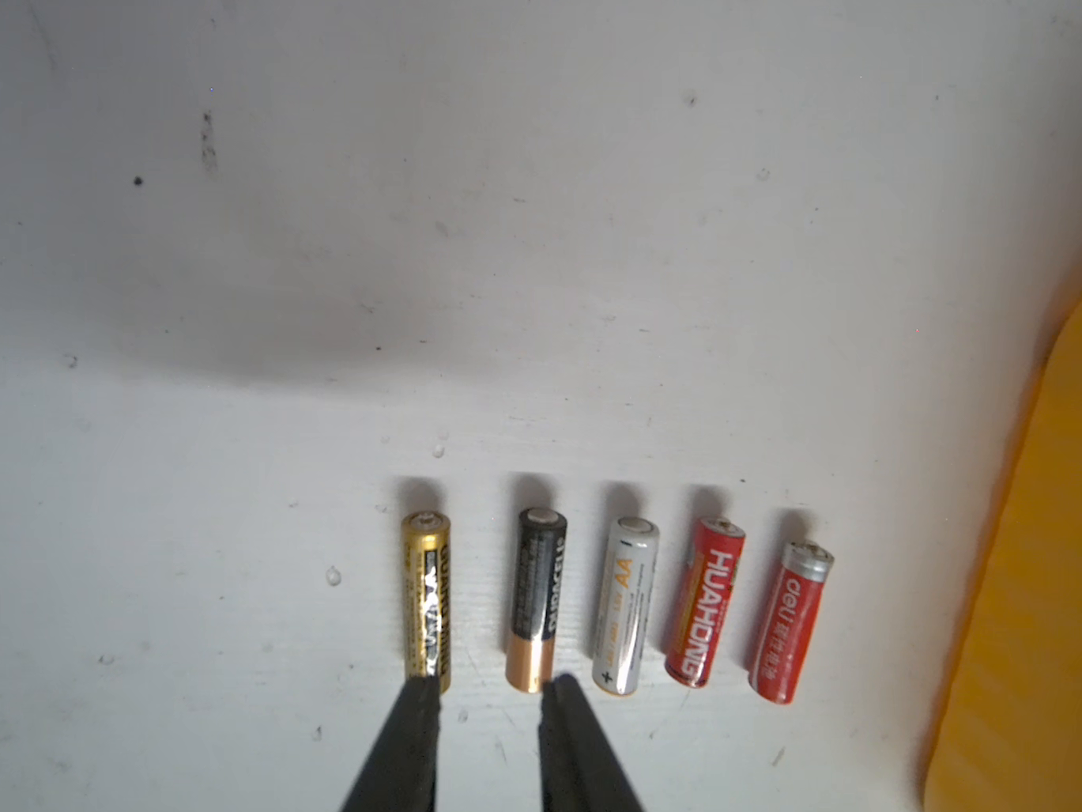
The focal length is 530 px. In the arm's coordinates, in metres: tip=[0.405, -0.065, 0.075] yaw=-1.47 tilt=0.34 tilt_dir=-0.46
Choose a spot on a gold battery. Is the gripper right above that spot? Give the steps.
Gold battery: at (425, 528)
Where the gripper would land: (457, 543)
Gap right in the picture ≈ -0.009 m
Gap up in the picture ≈ 0.010 m
Picture right, in the arm's axes = (cos(yaw), sin(yaw)) = (cos(-1.47), sin(-1.47)) = (0.101, -0.995)
Picture up, in the arm's axes = (-sin(yaw), cos(yaw)) = (0.995, 0.101)
Move = gap right × picture right + gap up × picture up = -0.009 × (0.101, -0.995) + 0.010 × (0.995, 0.101) = (0.009, 0.010) m
Target = tip + move = (0.405, -0.065) + (0.009, 0.010) = (0.414, -0.055) m
Length of the move = √(0.009² + 0.010²) = 0.013 m
Lined up (within 0.02 m)? 0.013 < 0.02, so yes
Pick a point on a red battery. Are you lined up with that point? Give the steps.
Red battery: at (715, 534)
Where the gripper would land: (457, 543)
Gap right in the picture ≈ 0.074 m
Gap up in the picture ≈ 0.002 m
Picture right, in the arm's axes = (cos(yaw), sin(yaw)) = (cos(-1.47), sin(-1.47)) = (0.101, -0.995)
Picture up, in the arm's axes = (-sin(yaw), cos(yaw)) = (0.995, 0.101)
Move = gap right × picture right + gap up × picture up = 0.074 × (0.101, -0.995) + 0.002 × (0.995, 0.101) = (0.009, -0.073) m
Target = tip + move = (0.405, -0.065) + (0.009, -0.073) = (0.414, -0.138) m
Length of the move = √(0.009² + (-0.073)²) = 0.074 m
Lined up (within 0.02 m)? 0.074 ≥ 0.02, so no
